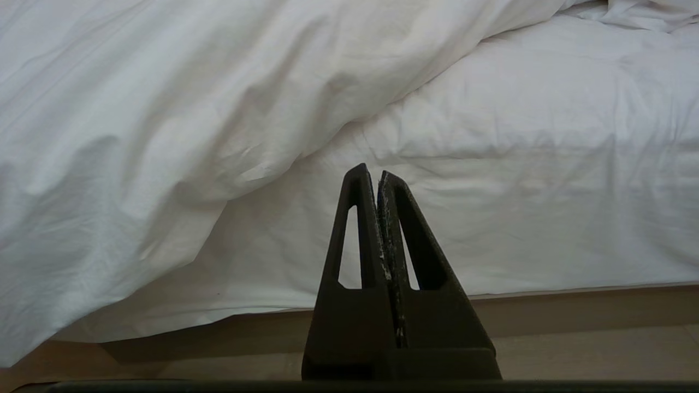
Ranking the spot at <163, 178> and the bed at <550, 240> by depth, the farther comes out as the bed at <550, 240>.
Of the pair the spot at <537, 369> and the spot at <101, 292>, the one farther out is the spot at <537, 369>.
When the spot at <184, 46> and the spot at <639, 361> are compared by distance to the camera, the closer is the spot at <184, 46>.
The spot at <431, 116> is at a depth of 36.1 centimeters.
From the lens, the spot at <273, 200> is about 38.2 centimeters away.
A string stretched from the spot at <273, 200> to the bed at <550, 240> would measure 33.3 centimeters.
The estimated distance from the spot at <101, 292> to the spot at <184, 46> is 18.1 centimeters.
